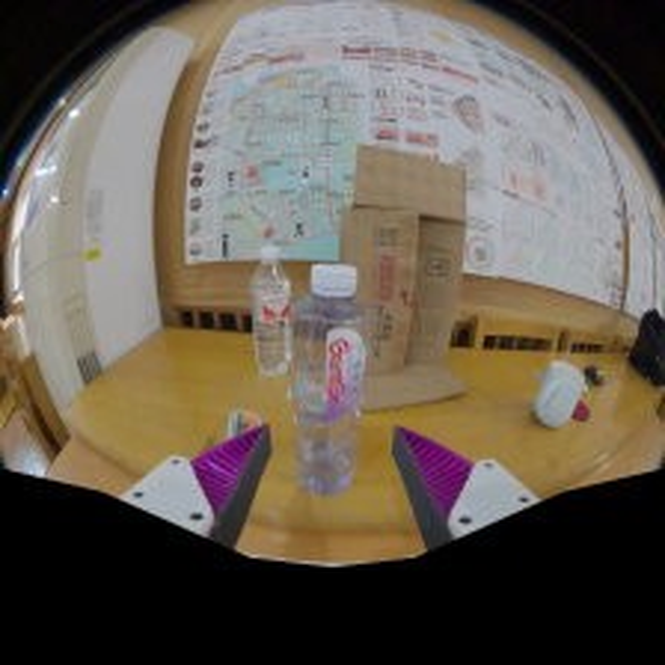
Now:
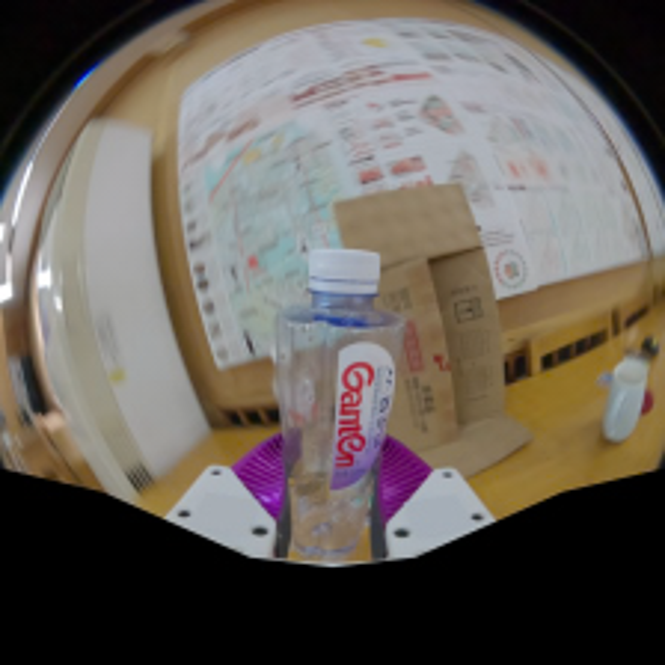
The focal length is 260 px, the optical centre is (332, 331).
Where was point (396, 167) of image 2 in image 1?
[412, 136]
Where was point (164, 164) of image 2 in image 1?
[196, 69]
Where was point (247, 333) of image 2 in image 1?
[226, 237]
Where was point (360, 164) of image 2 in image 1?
[382, 123]
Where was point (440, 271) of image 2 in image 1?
[426, 228]
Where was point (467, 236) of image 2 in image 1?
[457, 211]
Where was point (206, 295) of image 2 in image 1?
[196, 192]
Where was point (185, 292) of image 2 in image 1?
[175, 186]
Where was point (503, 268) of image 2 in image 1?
[473, 250]
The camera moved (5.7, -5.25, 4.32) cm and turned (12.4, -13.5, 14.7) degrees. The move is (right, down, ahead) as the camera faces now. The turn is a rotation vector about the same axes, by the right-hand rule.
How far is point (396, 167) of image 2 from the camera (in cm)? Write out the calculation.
Same point in image 1: (412, 136)
Lens distortion: too large to triangulate
Estimated depth ≈ 48.3 cm
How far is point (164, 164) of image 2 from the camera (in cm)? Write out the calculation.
Same point in image 1: (196, 69)
Lens distortion: too large to triangulate
Estimated depth ≈ 62.0 cm
